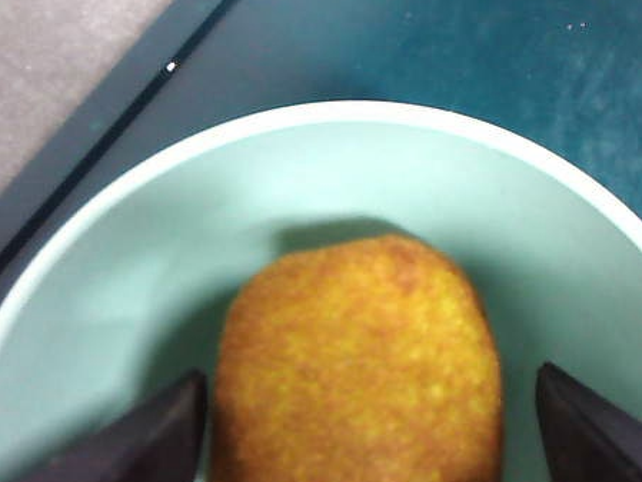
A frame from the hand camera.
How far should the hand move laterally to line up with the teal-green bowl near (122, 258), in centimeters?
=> Left 4.4 centimeters
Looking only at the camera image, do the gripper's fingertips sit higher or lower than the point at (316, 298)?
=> Lower
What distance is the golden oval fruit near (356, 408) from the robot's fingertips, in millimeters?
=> Approx. 17 millimeters
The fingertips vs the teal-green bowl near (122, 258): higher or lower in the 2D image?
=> Lower
